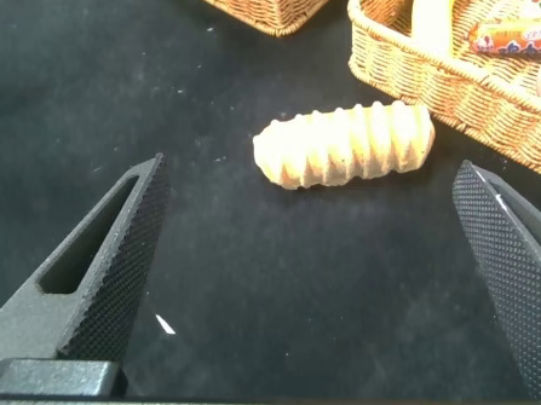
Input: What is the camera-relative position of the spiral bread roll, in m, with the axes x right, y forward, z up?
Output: [0.031, 0.307, 0.033]
